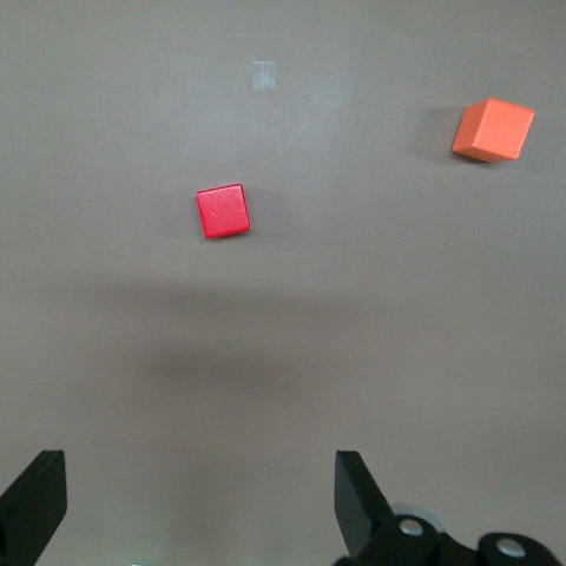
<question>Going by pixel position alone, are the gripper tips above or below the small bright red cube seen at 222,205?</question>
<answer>below</answer>
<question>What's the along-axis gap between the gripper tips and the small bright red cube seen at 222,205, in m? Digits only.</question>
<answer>0.323</answer>
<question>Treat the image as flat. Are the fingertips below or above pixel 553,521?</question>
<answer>above</answer>
